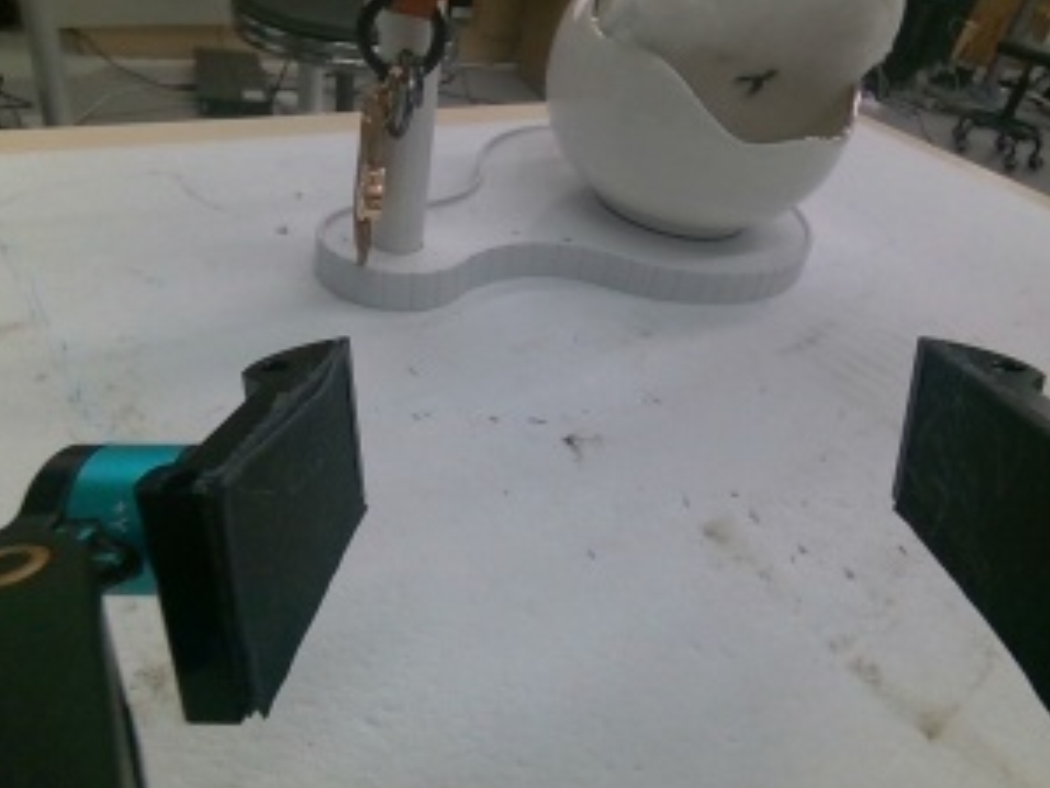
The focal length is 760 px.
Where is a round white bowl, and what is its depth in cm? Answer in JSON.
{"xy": [698, 124], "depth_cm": 28.7}
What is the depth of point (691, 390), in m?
0.27
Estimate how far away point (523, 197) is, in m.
0.35
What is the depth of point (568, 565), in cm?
19.8
